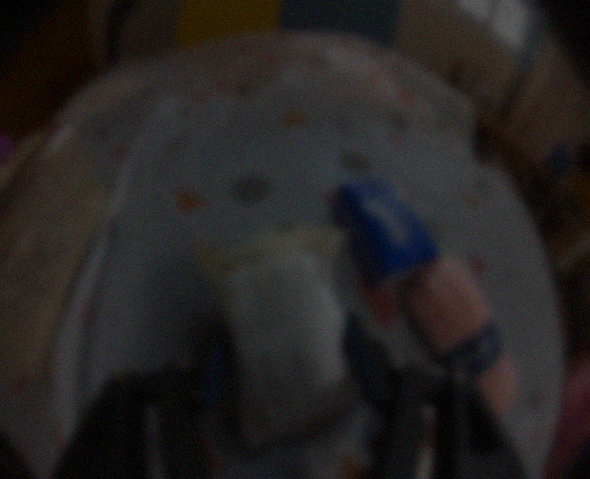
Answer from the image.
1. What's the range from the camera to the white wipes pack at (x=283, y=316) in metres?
0.090
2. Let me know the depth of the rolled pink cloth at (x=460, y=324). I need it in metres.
0.098
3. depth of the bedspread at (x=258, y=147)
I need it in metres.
0.195
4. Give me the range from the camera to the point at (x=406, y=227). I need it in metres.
0.132
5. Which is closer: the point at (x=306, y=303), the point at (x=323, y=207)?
point at (x=306, y=303)
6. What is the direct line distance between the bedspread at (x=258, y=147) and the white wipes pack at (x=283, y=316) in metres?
0.168
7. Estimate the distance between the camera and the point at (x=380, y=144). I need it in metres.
0.216
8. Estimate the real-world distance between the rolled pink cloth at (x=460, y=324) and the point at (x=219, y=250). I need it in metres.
0.138
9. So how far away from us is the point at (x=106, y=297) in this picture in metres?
0.120
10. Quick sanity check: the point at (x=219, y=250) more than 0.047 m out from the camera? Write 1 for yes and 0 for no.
1
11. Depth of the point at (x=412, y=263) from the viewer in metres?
0.121
